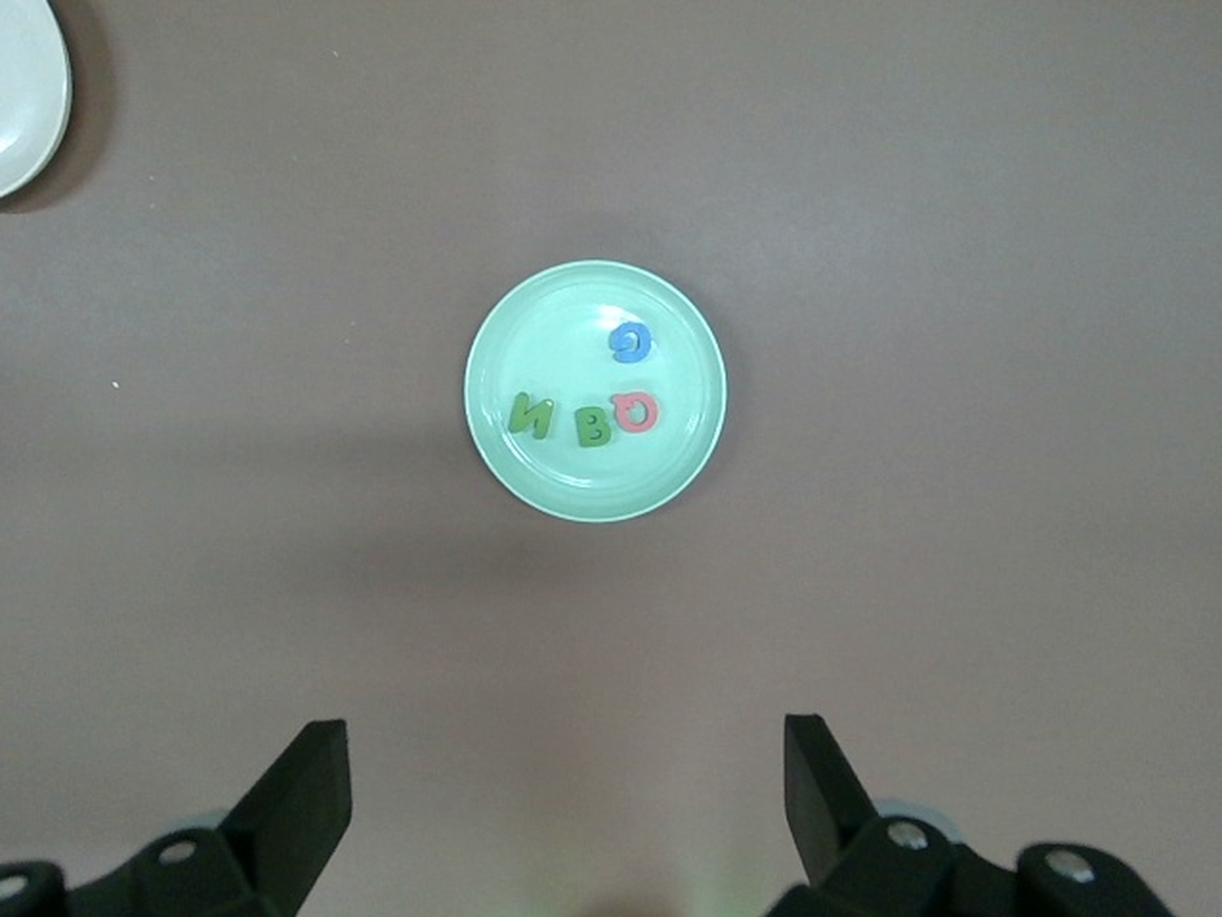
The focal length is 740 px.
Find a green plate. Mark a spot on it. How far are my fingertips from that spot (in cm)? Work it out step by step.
Where the fingertips would meet: pixel (566, 730), depth ≈ 16.4 cm
Green plate: pixel (575, 488), depth ≈ 58.6 cm
Forward = object depth − fingertip depth = 58.6 − 16.4 = 42.2 cm
Right of the fingertips ≈ -2.0 cm
Down from the fingertips ≈ -3.9 cm
Distance = √(forward² + right² + down²) = √(42.2² + (-2.0)² + (-3.9)²) = 42.4 cm
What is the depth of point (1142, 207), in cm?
54.6
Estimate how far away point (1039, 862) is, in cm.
9.6
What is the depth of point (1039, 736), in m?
0.626
